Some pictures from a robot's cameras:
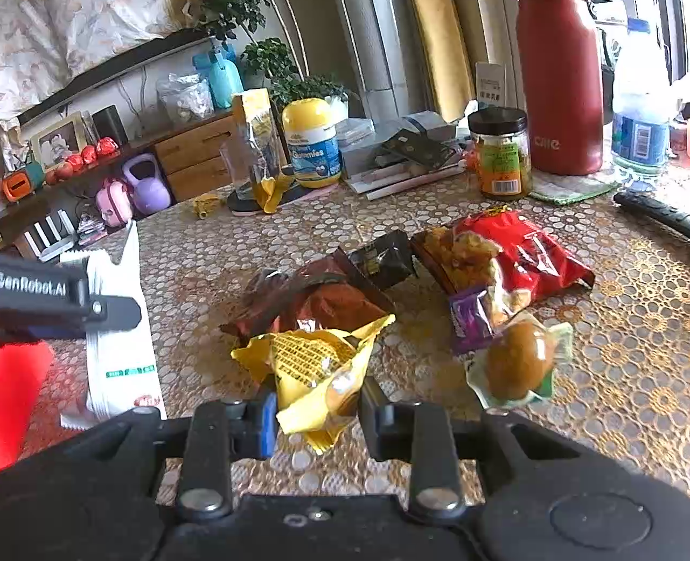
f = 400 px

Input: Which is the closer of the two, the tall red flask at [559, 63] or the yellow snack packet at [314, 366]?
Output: the yellow snack packet
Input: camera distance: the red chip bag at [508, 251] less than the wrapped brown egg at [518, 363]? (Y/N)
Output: N
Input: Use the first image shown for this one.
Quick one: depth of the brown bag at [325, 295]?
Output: roughly 24.9 cm
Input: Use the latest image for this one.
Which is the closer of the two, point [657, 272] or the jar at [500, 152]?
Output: point [657, 272]
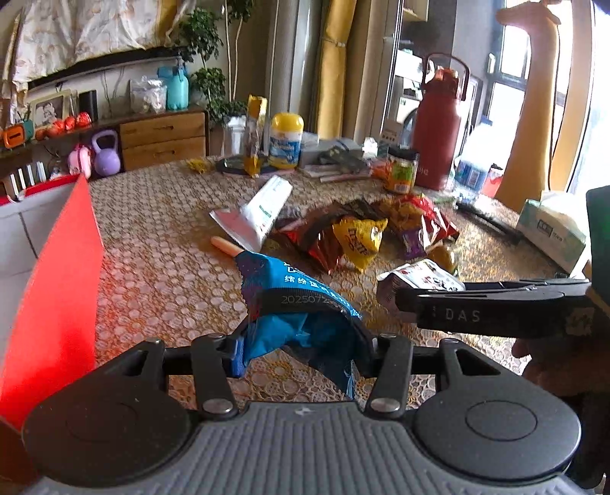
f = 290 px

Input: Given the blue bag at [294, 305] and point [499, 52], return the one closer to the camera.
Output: the blue bag at [294, 305]
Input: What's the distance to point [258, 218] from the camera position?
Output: roughly 32.7 cm
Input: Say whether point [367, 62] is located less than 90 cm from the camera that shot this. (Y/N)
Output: N
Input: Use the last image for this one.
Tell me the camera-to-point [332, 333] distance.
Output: roughly 13.1 cm
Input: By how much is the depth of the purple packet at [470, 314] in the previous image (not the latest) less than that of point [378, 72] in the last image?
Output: 109.8 cm
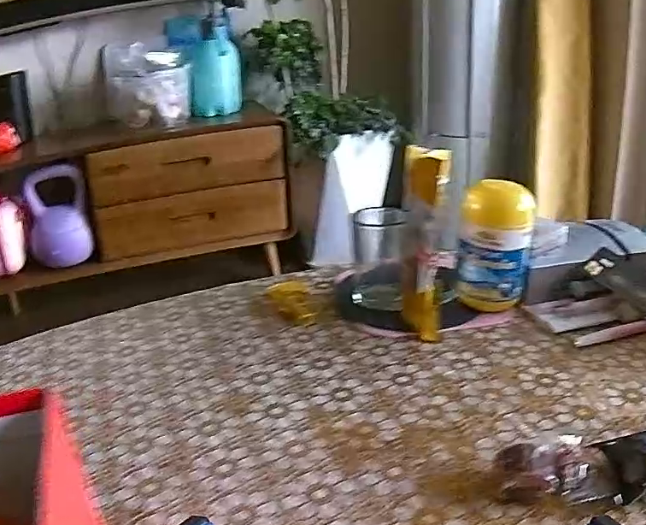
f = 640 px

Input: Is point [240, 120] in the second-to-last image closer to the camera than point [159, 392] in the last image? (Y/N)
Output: N
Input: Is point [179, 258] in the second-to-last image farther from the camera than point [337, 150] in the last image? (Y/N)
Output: N
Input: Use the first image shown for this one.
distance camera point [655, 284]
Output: roughly 24.3 cm
